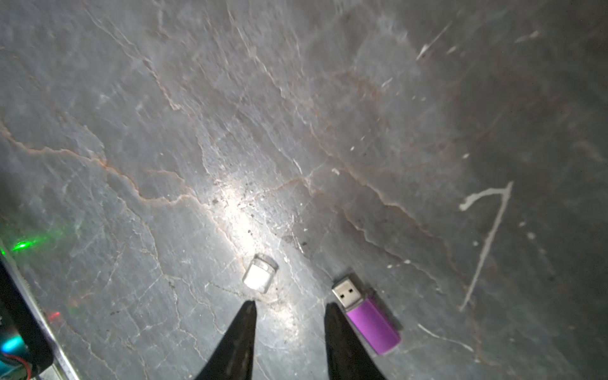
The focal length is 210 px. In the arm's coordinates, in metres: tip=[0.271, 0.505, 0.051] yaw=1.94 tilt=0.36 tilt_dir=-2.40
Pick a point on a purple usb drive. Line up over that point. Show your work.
Purple usb drive: at (370, 321)
Spot straight below the gripper: (302, 270)
Error right in the picture ≈ 0.040 m
Error up in the picture ≈ -0.022 m
Picture right, in the arm's axes = (cos(yaw), sin(yaw)) = (cos(1.94), sin(1.94)) = (-0.361, 0.933)
Picture up, in the arm's axes = (-sin(yaw), cos(yaw)) = (-0.933, -0.361)
Move = error right · picture right + error up · picture up = 0.040 · (-0.361, 0.933) + (-0.022) · (-0.933, -0.361) = (0.006, 0.045) m
New position = tip + move = (0.271, 0.505) + (0.006, 0.045) = (0.277, 0.550) m
Length of the move = √(0.006² + 0.045²) = 0.045 m
Lined up before moving (within 0.02 m)? 0.045 ≥ 0.02, so no
